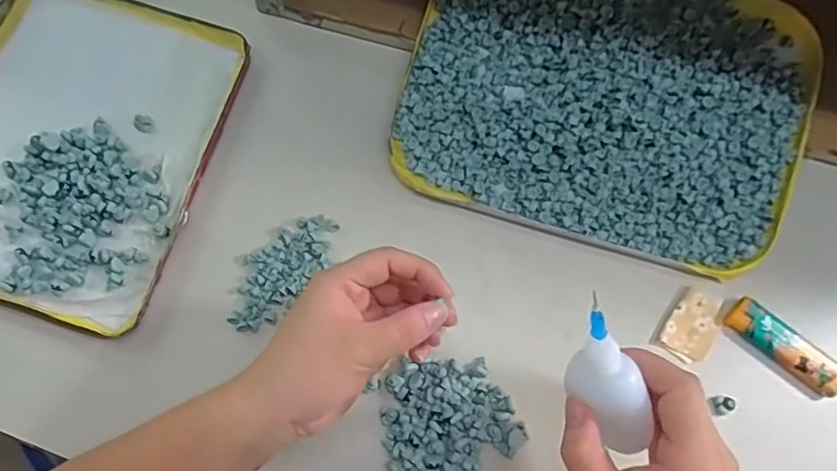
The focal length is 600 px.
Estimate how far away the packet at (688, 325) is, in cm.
40.1
